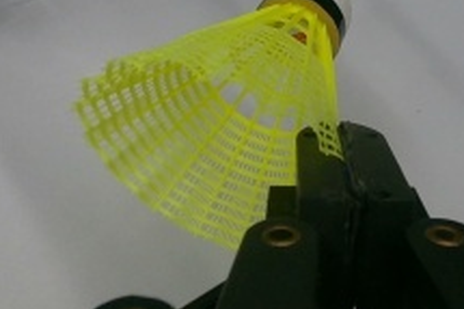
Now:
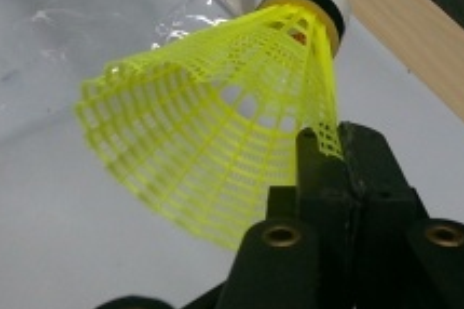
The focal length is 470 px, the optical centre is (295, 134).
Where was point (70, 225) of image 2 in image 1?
hidden
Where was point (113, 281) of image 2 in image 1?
hidden
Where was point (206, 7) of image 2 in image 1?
out of view
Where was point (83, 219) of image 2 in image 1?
hidden
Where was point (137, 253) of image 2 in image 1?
hidden
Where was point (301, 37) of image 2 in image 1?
moved
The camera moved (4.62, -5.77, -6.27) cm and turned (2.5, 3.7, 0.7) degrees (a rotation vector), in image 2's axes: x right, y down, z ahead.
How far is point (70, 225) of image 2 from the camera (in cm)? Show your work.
Match in image 1: hidden, so can't triangulate
Depth by eye ≈ 24.9 cm
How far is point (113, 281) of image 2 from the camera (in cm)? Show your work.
Match in image 1: hidden, so can't triangulate
Depth by eye ≈ 24.0 cm
